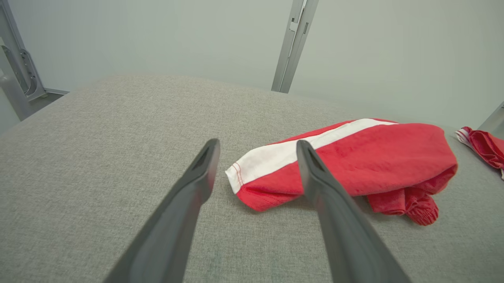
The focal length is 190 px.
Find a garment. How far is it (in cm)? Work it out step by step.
Pixel: (389, 159)
Edges: (240, 158), (452, 176)
Size in pixels = √((452 − 240)² + (176 − 158)²) = 213 px
Real size ≈ 20.7 cm
Depth = focal length × real size / size in pixels = 190 × 20.7 / 213 = 18.5 cm
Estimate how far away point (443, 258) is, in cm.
18.7
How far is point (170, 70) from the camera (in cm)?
73.1
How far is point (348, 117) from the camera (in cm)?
39.5
